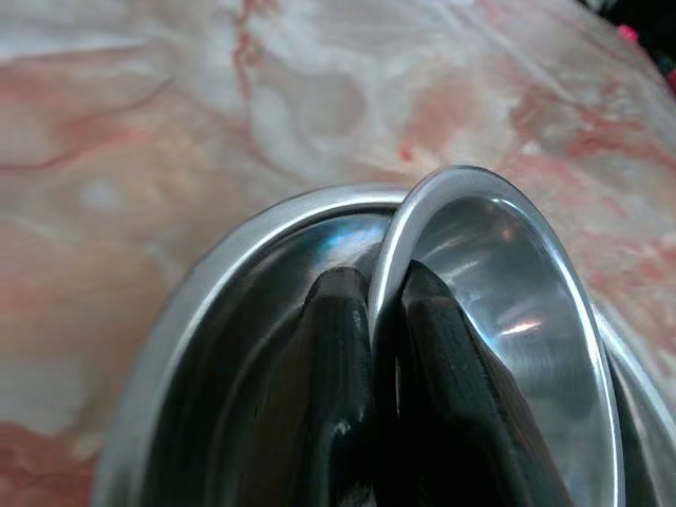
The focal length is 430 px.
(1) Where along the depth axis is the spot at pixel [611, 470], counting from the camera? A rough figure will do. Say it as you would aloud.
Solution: Five inches.
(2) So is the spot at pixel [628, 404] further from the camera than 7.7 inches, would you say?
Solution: No.
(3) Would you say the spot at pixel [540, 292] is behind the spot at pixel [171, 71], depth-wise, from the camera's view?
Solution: No.
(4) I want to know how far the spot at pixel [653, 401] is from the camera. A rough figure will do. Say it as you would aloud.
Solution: Seven inches.
